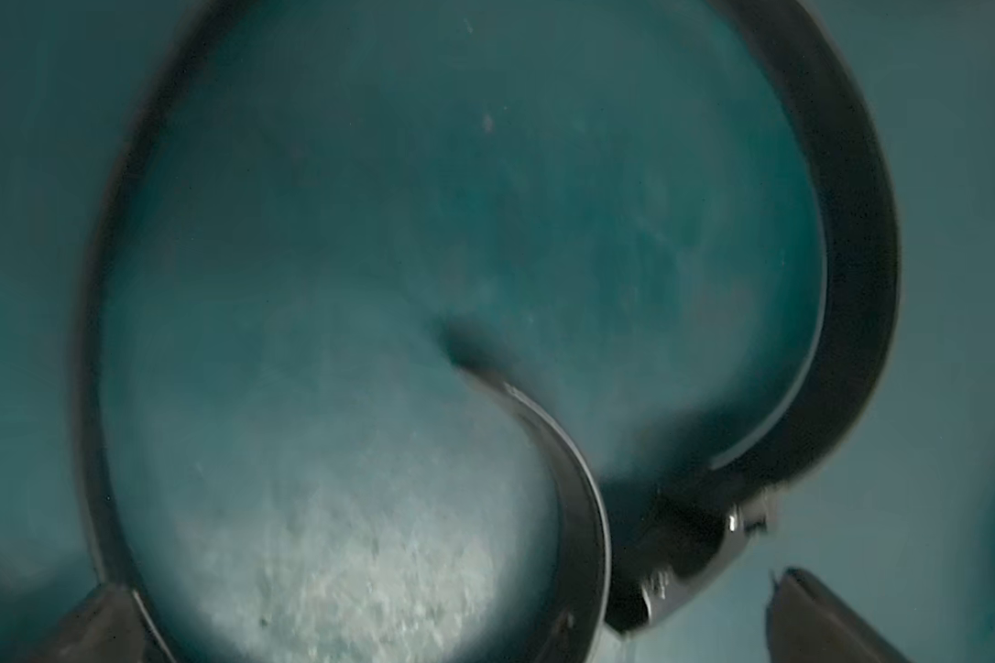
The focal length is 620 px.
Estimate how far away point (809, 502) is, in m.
0.28
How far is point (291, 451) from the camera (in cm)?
22.0
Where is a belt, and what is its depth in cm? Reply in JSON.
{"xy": [704, 516], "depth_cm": 22.6}
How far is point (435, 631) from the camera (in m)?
0.23
